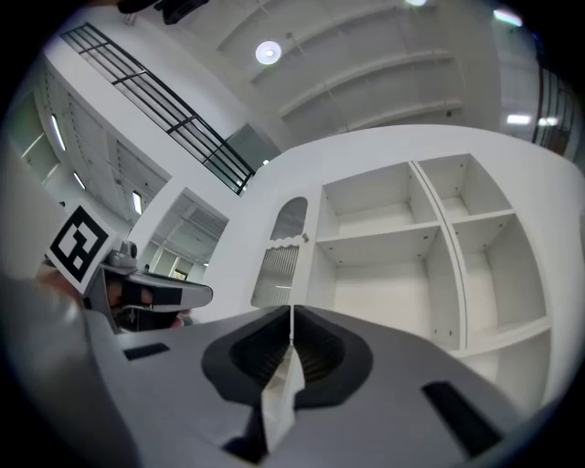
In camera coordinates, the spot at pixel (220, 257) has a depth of 1456 millimetres.
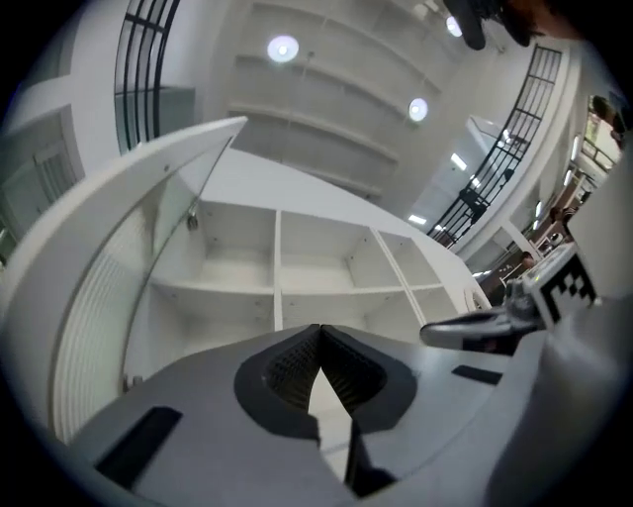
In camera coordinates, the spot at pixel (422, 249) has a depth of 1292 millimetres.
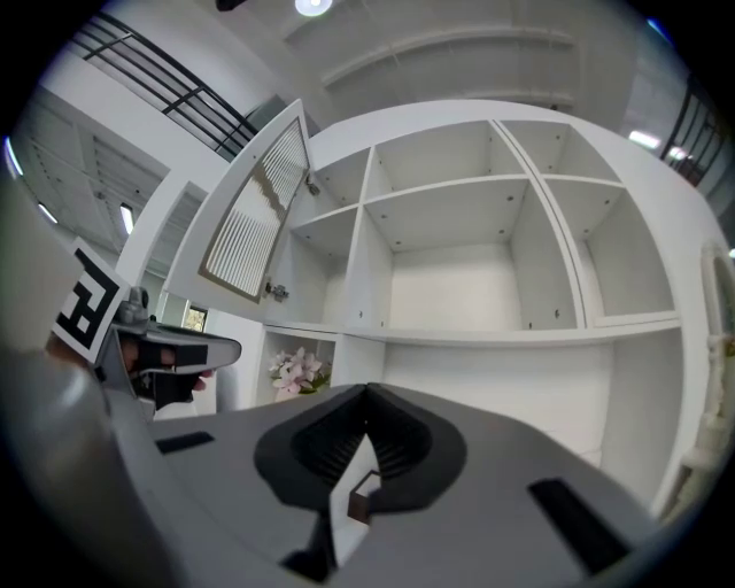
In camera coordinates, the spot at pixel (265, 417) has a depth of 56 millimetres.
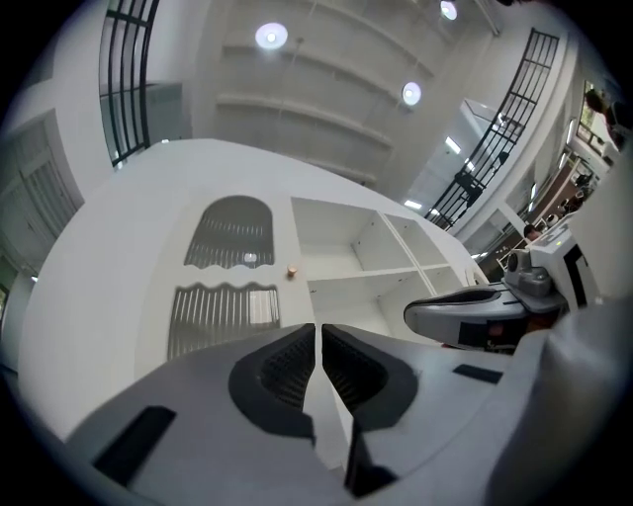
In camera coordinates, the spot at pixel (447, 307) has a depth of 98 millimetres.
